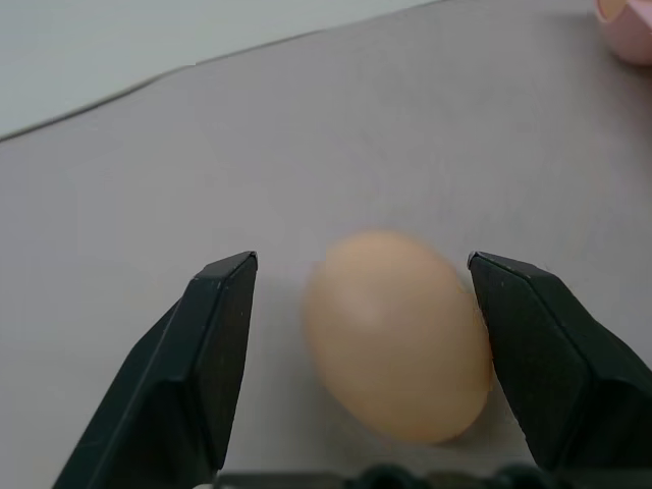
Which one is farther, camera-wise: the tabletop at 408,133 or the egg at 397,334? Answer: The tabletop
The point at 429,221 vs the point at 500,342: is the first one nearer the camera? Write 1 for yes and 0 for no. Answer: 0
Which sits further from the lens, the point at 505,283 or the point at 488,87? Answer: The point at 488,87
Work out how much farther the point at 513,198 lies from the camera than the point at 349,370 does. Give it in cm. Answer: 4.0 centimetres
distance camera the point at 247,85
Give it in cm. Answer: 16.8 centimetres
